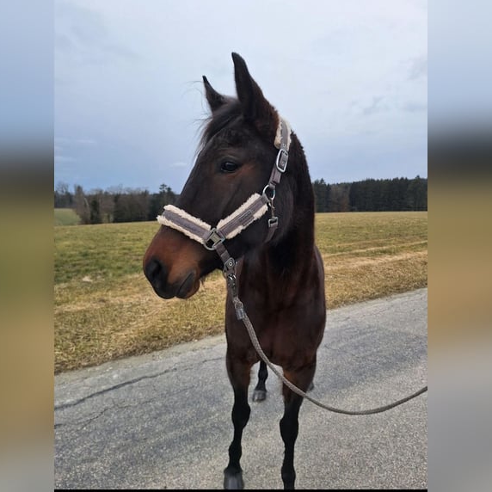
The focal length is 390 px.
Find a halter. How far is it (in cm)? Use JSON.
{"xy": [236, 217], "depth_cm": 109.4}
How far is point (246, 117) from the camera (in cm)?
117.6
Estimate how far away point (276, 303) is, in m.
1.422
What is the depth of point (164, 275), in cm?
105.3
